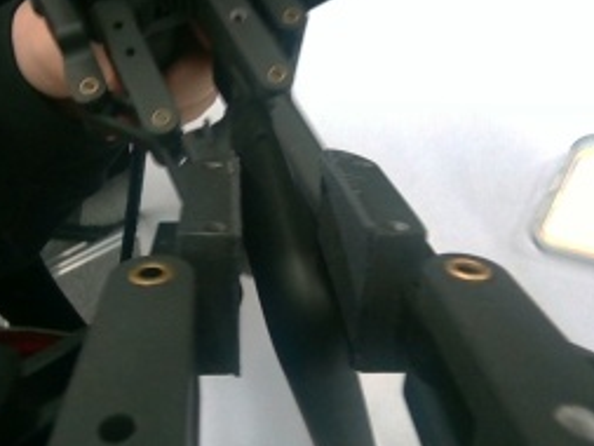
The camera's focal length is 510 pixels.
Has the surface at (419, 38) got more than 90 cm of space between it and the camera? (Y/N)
N.
